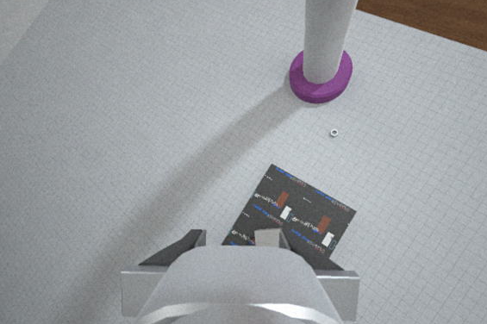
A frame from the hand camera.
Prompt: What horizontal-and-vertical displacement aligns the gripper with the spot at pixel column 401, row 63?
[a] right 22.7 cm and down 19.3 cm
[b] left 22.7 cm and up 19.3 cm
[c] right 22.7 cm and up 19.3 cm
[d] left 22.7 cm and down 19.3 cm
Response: c

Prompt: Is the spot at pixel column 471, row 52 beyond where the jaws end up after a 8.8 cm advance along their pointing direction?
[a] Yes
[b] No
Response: a

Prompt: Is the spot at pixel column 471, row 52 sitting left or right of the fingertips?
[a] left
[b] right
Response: b

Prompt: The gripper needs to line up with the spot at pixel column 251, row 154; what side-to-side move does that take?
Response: right 1.1 cm

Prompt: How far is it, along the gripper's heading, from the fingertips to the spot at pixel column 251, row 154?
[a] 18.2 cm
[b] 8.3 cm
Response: a

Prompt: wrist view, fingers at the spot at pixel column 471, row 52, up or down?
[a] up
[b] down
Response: a

